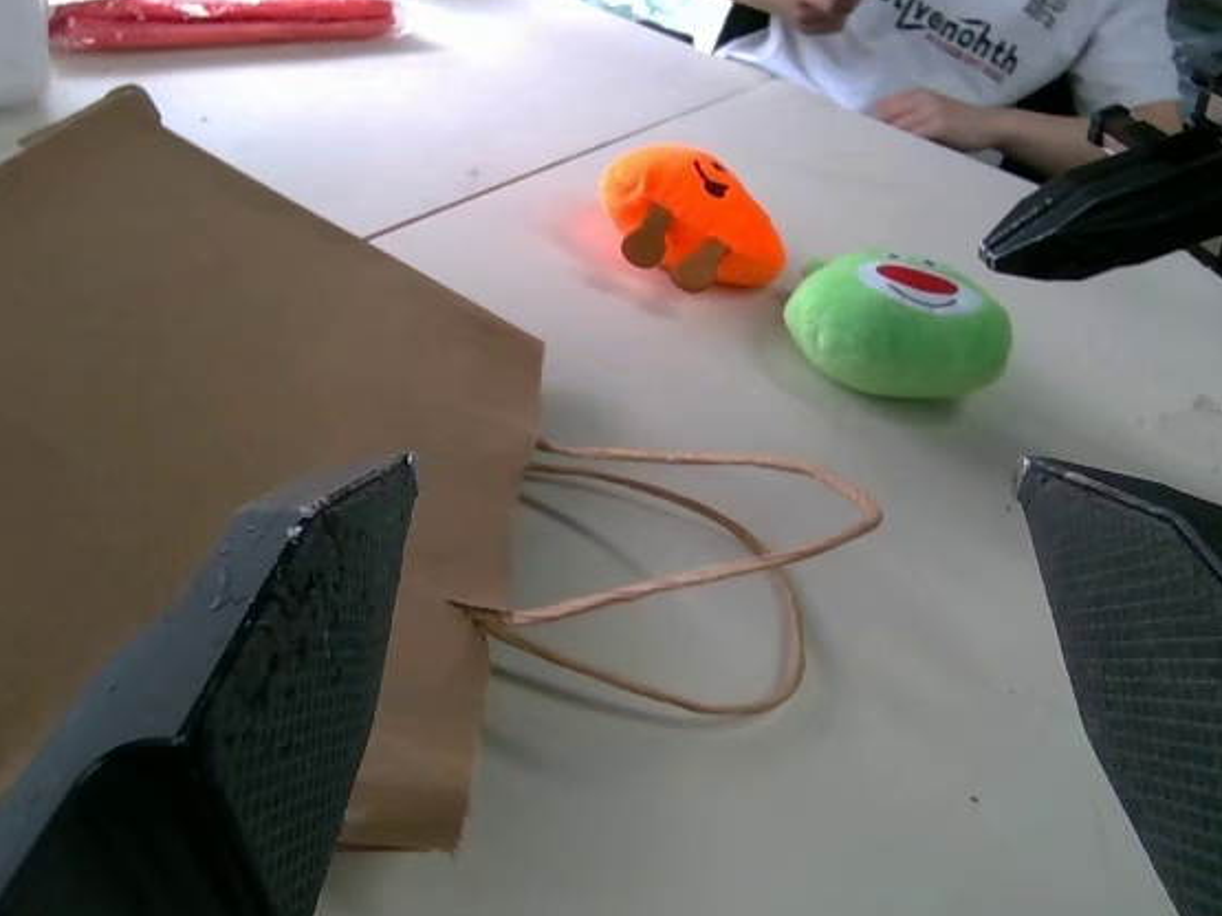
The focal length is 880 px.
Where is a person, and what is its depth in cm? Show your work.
Position in the image: (958, 12)
Endpoints: (729, 37), (1170, 37)
Span in the image = 1170 − 729 = 441 px
Actual span ≈ 46.5 cm
Distance from the camera = focal length × actual span / span in the image = 880 × 46.5 / 441 = 92.8 cm
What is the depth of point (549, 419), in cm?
29.8
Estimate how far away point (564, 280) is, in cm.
37.8
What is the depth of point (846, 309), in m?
0.347
